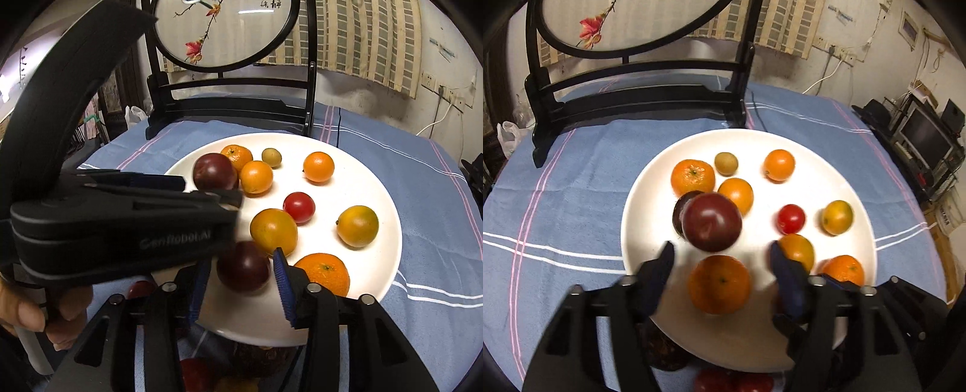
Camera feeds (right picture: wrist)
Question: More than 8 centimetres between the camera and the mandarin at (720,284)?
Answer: Yep.

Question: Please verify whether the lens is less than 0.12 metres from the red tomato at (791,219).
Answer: Nope.

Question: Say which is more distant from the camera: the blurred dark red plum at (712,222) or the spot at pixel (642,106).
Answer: The spot at pixel (642,106).

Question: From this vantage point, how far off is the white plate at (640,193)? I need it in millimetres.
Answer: 152 millimetres.

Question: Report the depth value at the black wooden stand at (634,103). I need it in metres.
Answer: 0.234 metres.

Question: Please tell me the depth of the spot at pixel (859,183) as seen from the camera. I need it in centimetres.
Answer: 26.0 centimetres.

